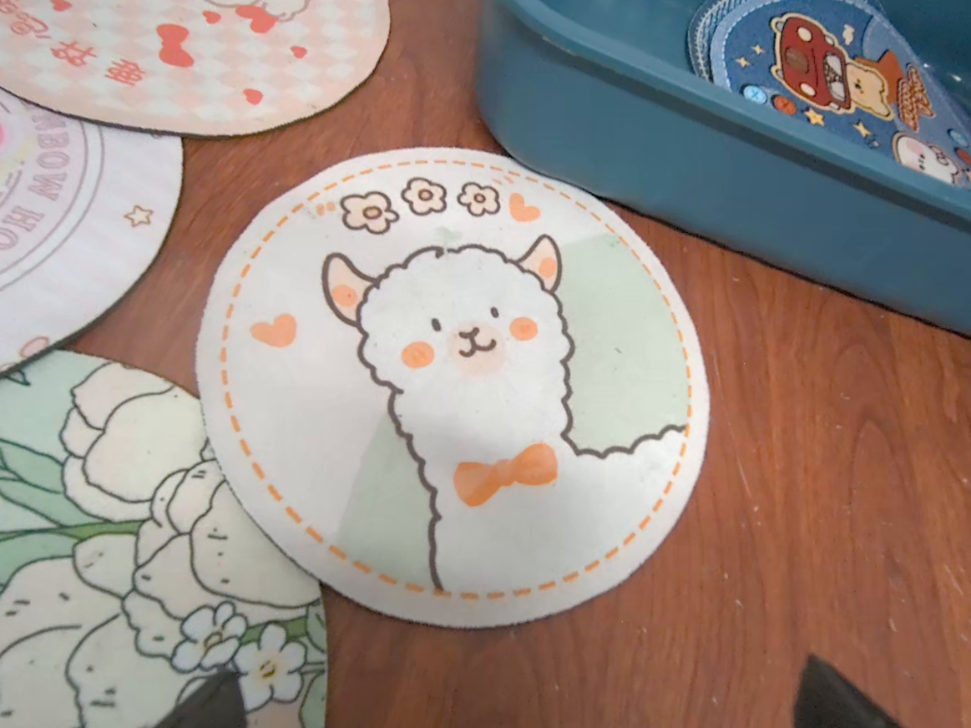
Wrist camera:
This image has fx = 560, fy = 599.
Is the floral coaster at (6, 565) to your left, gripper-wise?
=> yes
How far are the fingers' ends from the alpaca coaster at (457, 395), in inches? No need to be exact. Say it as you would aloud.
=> four inches
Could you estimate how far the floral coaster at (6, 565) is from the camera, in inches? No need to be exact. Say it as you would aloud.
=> five inches
